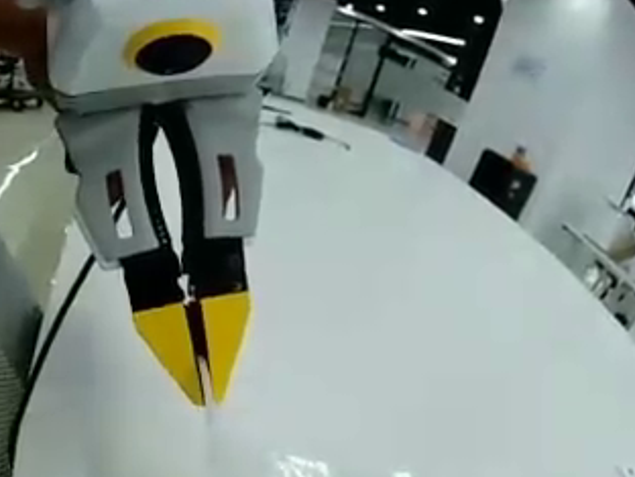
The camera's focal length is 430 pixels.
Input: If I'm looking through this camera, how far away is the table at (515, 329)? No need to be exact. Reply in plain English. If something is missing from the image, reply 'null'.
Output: Seen from the camera, the table at (515, 329) lies at a depth of 57 centimeters.
